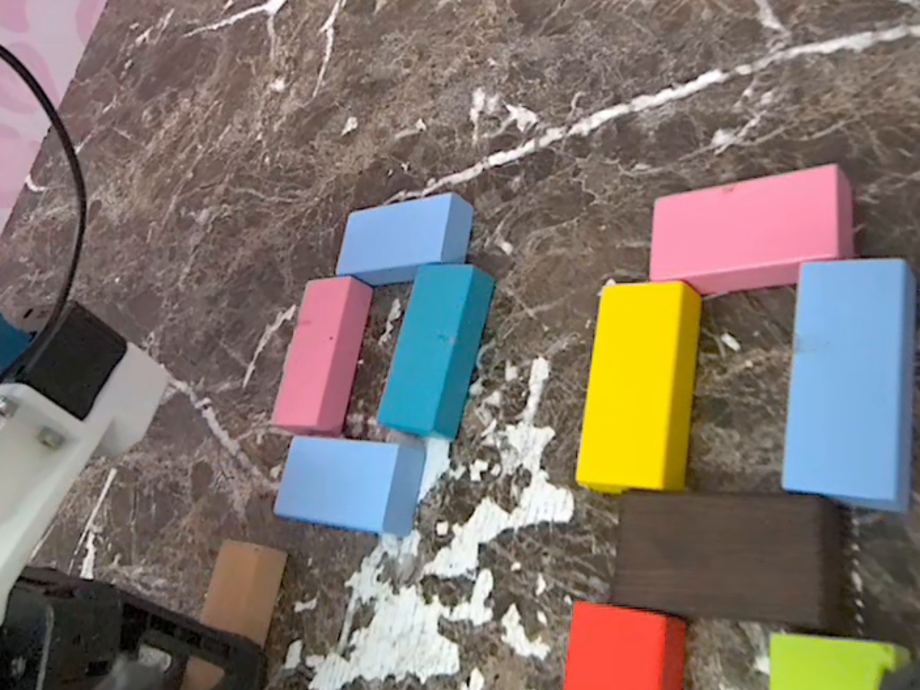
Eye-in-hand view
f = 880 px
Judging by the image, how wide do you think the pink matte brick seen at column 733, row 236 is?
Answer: 3.1 centimeters
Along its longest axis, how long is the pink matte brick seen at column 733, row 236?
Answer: 6.3 centimeters
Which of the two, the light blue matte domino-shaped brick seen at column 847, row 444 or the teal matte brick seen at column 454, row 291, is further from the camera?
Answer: the teal matte brick
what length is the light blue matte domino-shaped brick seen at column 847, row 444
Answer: 6.1 centimeters
